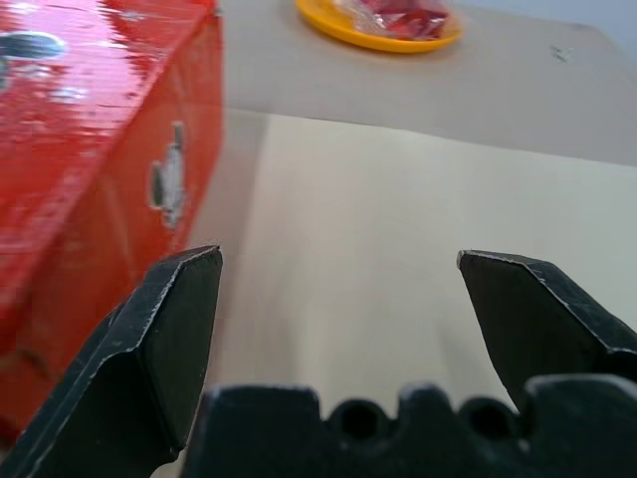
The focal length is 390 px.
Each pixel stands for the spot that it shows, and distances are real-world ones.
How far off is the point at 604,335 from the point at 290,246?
0.139 m

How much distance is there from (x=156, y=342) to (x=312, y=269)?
4.75 inches

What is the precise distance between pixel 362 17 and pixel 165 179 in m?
0.321

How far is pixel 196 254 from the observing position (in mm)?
86

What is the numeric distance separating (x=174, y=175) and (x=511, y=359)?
130 millimetres

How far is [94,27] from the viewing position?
148mm

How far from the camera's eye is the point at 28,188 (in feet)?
0.295

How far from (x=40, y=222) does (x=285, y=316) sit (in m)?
0.097

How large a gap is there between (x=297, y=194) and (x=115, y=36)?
4.23 inches

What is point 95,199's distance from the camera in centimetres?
9.8

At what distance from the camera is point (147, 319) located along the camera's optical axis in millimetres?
63

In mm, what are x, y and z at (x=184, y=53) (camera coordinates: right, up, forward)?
(-50, 72, 151)

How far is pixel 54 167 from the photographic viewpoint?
0.314 feet

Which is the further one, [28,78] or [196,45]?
[196,45]

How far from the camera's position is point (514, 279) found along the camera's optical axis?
8.0 cm

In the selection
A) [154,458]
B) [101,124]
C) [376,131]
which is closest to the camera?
[154,458]

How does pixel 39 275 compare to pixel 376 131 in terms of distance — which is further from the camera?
pixel 376 131

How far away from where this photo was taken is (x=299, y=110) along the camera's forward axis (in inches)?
10.82

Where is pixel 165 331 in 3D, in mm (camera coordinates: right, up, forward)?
(-25, -15, 65)

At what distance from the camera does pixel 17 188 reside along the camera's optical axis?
90 millimetres

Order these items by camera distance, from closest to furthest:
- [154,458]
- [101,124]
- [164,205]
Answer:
[154,458] < [101,124] < [164,205]

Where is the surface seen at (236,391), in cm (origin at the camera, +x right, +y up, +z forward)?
(-1.1, -2.1, 5.4)

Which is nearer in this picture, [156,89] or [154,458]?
[154,458]
